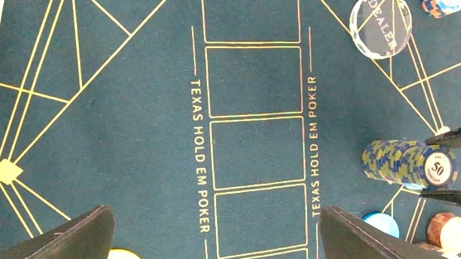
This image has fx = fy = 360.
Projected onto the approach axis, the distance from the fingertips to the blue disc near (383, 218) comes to 10.5 cm.
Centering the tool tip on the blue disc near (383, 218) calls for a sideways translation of 16.3 cm to the right.
